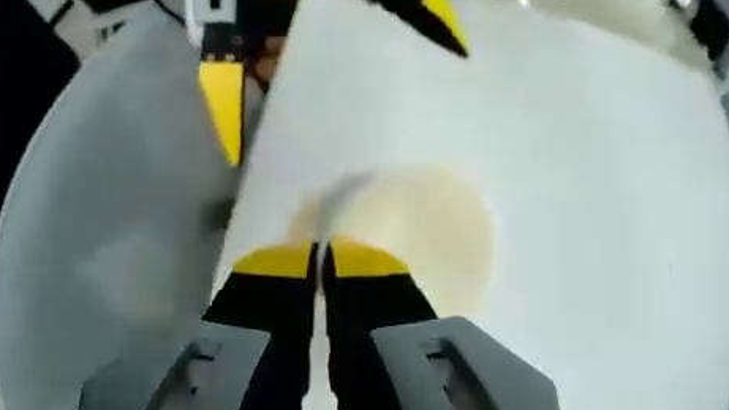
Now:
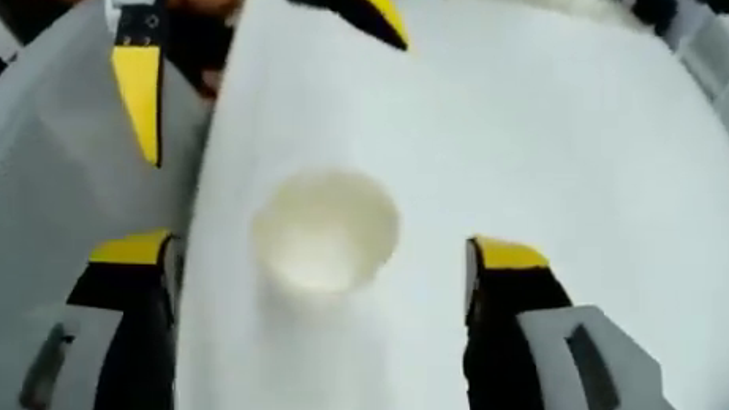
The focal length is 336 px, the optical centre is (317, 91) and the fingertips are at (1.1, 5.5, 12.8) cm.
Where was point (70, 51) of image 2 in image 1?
[140, 51]
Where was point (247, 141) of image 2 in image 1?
[300, 132]
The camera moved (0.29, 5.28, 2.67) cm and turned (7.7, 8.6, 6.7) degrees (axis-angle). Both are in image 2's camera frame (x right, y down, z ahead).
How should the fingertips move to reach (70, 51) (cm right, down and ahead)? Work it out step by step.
In image 1: (140, 51)
Lens distortion: too large to triangulate
Depth by eye ≈ 20.4 cm
Right of the camera ≈ -18.9 cm
Down from the camera ≈ -3.1 cm
From the fingertips = (right, down, depth) - fingertips = (-18.9, -3.1, 20.4) - (1.1, 5.5, 12.8) = (-20.0, -8.6, 7.6) cm
Between the fingers? no
